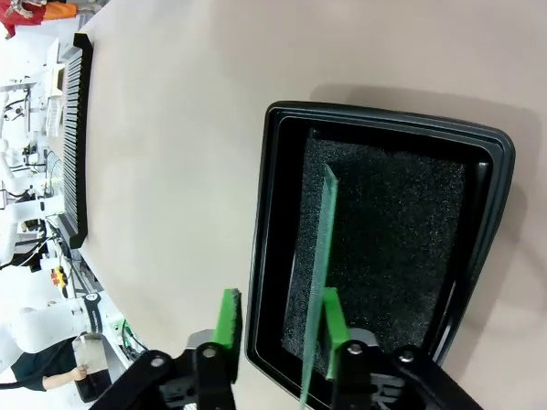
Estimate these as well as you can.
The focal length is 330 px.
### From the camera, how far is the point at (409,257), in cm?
The camera is 16.1 centimeters from the point at (409,257).

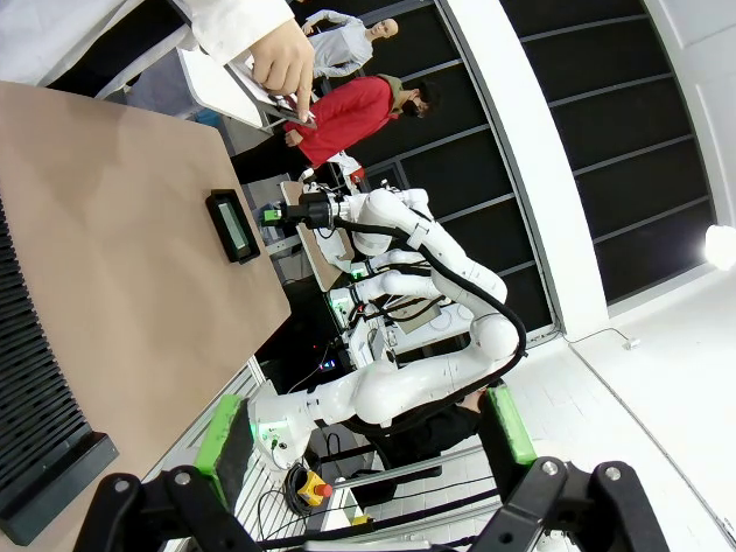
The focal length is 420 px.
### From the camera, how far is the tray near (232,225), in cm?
The camera is 101.7 centimeters from the tray near (232,225).

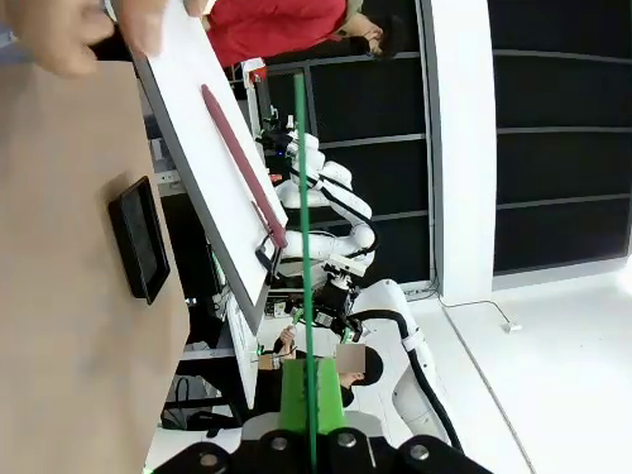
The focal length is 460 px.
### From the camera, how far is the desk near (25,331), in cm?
The camera is 39.8 centimeters from the desk near (25,331).

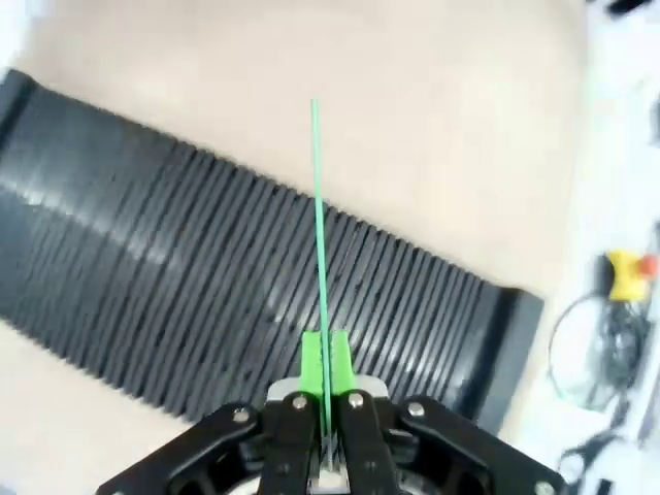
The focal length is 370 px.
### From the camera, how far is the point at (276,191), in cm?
The camera is 25.6 centimeters from the point at (276,191).

